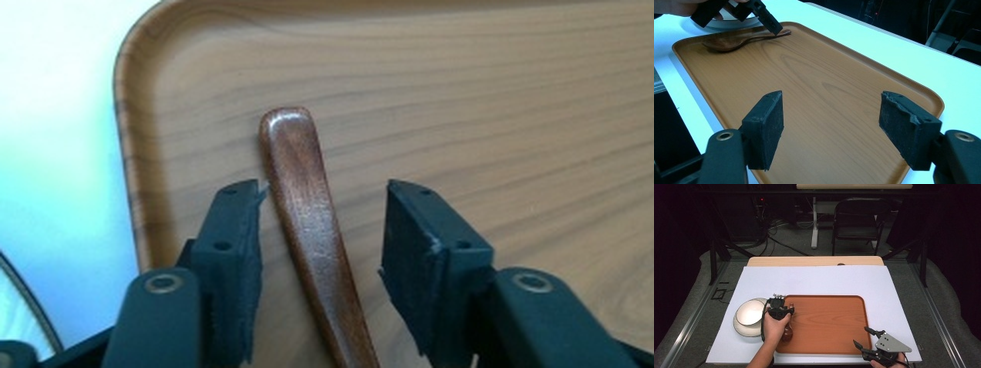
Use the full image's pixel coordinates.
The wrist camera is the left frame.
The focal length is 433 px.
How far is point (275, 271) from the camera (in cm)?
11.3
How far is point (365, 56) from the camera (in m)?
0.140
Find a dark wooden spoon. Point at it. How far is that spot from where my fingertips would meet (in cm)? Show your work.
Where the fingertips would meet: at (331, 245), depth ≈ 11.4 cm
Dark wooden spoon: at (317, 237), depth ≈ 11.3 cm
Ahead = object depth - fingertip depth = 11.3 - 11.4 = -0.1 cm
Right of the fingertips ≈ -0.4 cm
Down from the fingertips ≈ -0.2 cm
Total distance = sqrt(ahead^2 + right^2 + down^2) = sqrt((-0.1)^2 + (-0.4)^2 + (-0.2)^2) = 0.5 cm
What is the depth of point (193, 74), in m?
0.125
